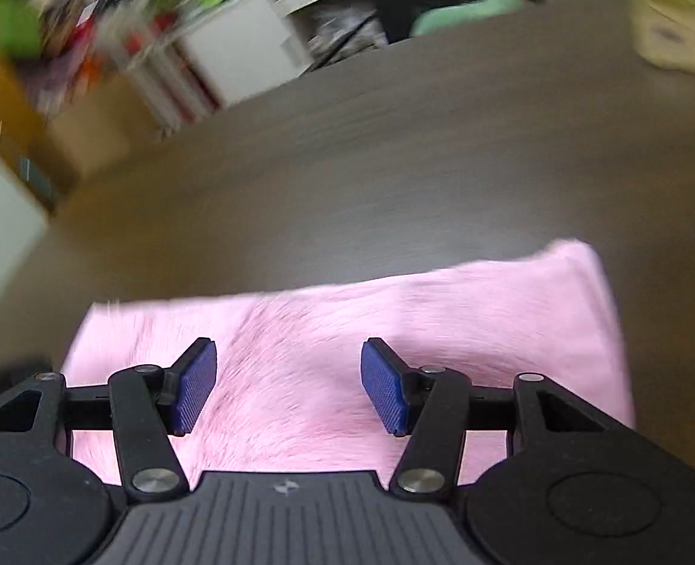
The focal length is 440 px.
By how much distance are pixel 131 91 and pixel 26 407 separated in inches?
65.17

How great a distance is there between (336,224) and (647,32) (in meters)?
0.222

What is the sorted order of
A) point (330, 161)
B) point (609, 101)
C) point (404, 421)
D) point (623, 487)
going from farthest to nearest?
point (330, 161)
point (609, 101)
point (404, 421)
point (623, 487)

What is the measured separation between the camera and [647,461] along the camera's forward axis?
5.7 cm

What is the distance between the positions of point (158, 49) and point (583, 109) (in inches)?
58.26

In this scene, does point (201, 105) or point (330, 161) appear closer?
point (330, 161)

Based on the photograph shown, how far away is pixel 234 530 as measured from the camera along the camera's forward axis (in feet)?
0.160

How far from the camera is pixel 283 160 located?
0.296 m

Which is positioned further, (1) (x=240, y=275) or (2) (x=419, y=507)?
(1) (x=240, y=275)

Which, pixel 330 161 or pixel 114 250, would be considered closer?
pixel 330 161

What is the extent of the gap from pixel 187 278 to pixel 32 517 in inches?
8.84

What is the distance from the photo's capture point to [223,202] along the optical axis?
29.8 centimetres

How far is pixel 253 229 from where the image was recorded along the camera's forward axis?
256 mm

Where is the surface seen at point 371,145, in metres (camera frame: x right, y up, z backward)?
(0.015, 0.080, -0.254)

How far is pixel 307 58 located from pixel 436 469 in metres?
1.427

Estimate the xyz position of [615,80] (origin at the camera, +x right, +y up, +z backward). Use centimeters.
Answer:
(14.2, 9.8, -18.5)

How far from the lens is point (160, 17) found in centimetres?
127.9

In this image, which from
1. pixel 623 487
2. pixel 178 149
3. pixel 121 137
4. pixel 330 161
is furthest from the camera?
pixel 121 137

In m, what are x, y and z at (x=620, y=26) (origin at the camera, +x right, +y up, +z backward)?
(0.178, 0.152, -0.209)

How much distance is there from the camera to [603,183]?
155 millimetres

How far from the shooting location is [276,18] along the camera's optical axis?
1.202m

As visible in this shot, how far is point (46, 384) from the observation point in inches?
2.98

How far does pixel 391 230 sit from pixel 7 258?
53.76 inches
